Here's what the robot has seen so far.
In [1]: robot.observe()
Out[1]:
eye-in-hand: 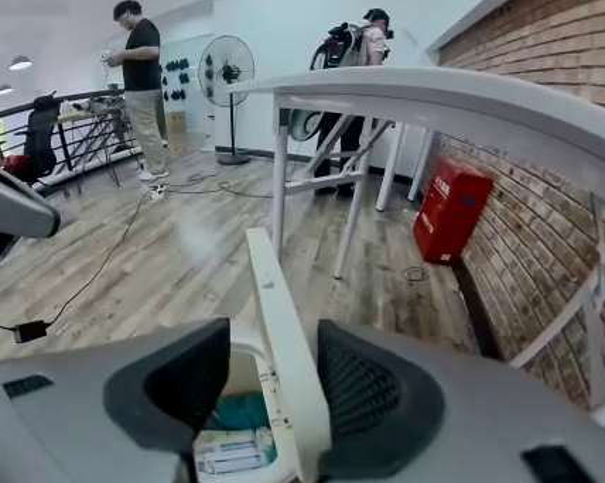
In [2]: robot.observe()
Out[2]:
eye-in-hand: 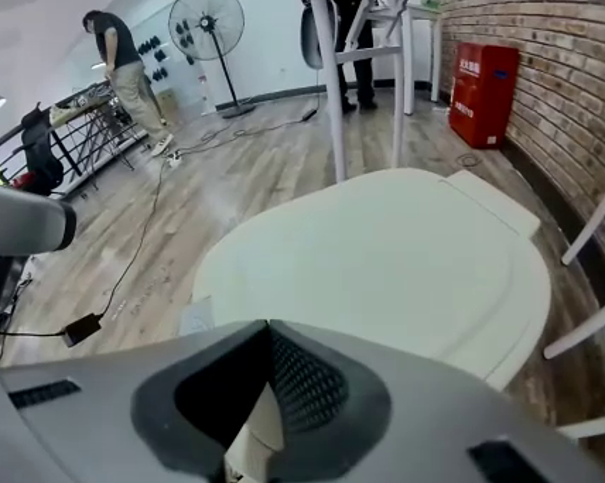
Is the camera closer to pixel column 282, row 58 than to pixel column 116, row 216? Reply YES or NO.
NO
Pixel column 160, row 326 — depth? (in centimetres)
55
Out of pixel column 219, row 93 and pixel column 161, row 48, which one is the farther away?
pixel column 161, row 48
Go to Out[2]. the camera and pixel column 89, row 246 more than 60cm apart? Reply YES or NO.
YES
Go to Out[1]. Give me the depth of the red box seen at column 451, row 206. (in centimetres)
97
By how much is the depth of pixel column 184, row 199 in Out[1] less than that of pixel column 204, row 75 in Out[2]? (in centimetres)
60
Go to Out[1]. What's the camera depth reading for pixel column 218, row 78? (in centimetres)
187
